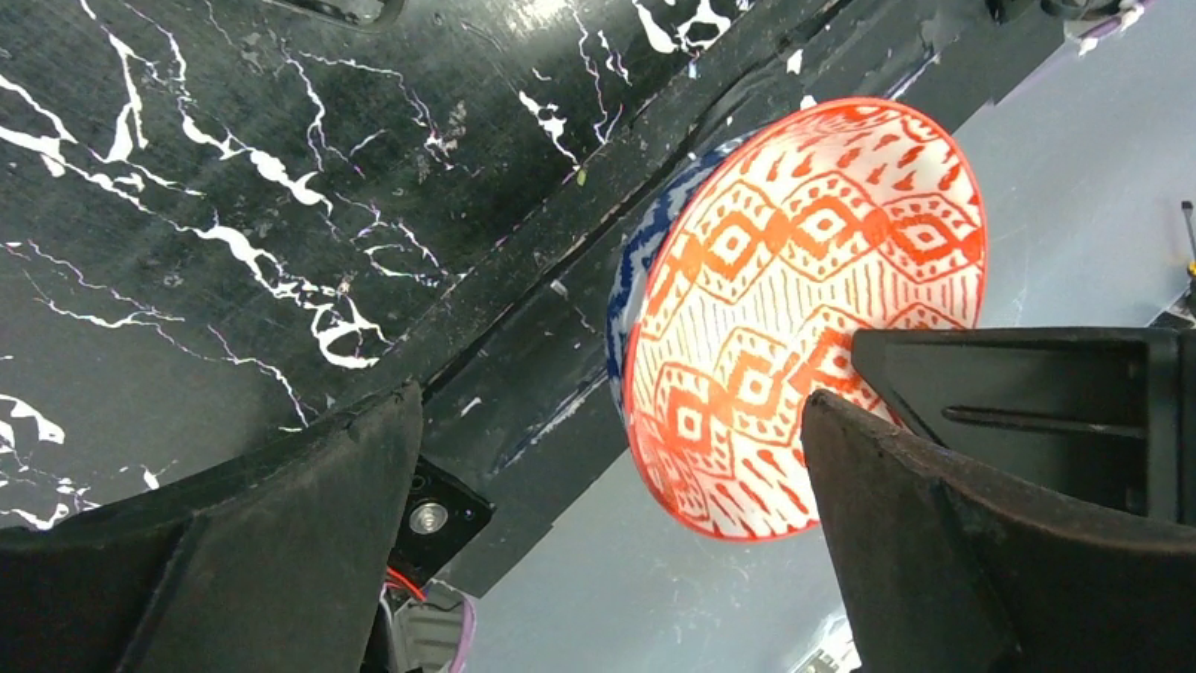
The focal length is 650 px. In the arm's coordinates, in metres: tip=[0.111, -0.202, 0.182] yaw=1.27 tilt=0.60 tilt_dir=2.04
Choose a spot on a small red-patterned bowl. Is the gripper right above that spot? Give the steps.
Small red-patterned bowl: pixel (826, 241)
Spot straight below the gripper: (444, 204)
Error right in the image ≈ 0.087 m
Error up in the image ≈ 0.016 m (as if seen from straight overhead; perspective puts the point's pixel below the landing spot)
Image right, in the arm's axes = (cos(yaw), sin(yaw)) = (cos(1.27), sin(1.27)) = (0.296, 0.955)
Image up, in the arm's axes = (-sin(yaw), cos(yaw)) = (-0.955, 0.296)
Move = error right × image right + error up × image up = 0.087 × (0.296, 0.955) + 0.016 × (-0.955, 0.296) = (0.010, 0.088) m
Target = tip + move = (0.111, -0.202) + (0.010, 0.088) = (0.121, -0.114) m
Length of the move = √(0.010² + 0.088²) = 0.089 m
Lined up (within 0.02 m)? 0.089 ≥ 0.02, so no
